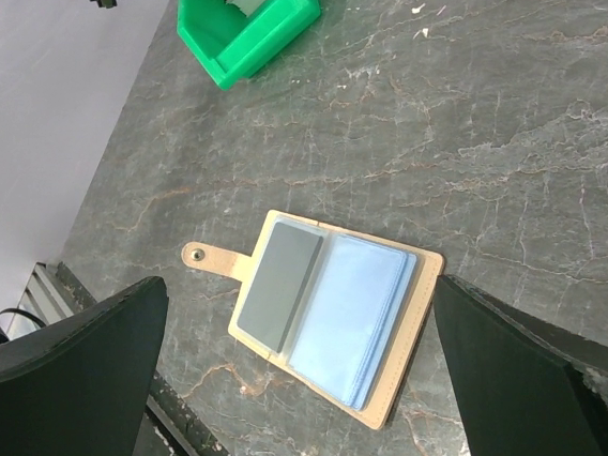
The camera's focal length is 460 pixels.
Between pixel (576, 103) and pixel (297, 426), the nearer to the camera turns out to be pixel (576, 103).
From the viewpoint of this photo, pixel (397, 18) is 34.9 centimeters away.
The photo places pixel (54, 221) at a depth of 74.7 centimeters.
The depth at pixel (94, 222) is 63.9 centimeters.
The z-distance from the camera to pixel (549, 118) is 24.5 centimeters.
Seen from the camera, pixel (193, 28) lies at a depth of 43.6 centimeters.
